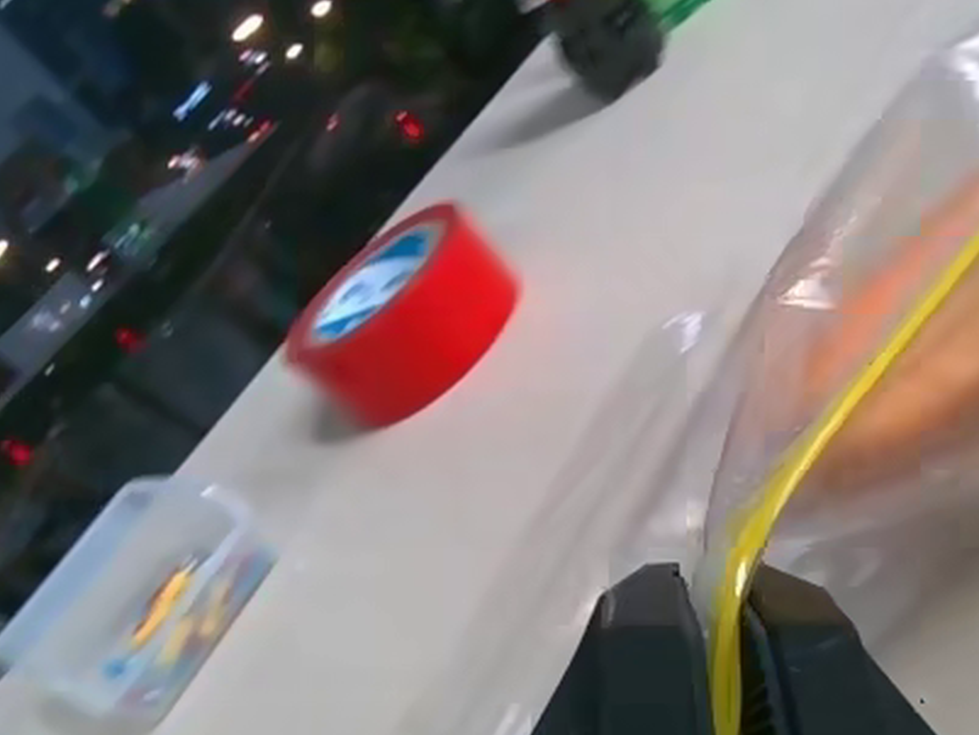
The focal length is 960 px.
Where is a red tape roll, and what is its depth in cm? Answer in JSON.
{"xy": [405, 320], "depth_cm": 41.6}
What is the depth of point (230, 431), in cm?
57.6
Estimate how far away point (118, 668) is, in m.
0.414
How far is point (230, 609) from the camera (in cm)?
40.5
